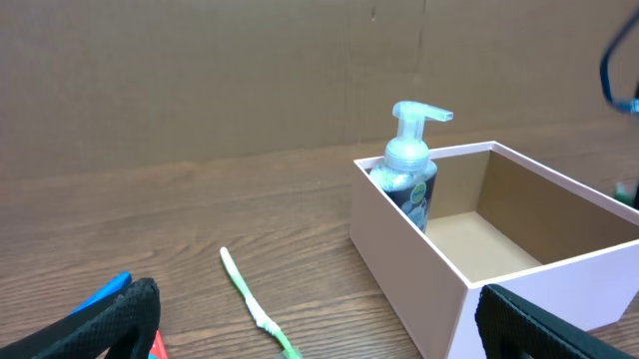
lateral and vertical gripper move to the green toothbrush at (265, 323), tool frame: left: 0.05 m; down: 0.16 m
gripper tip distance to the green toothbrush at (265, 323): 0.21 m
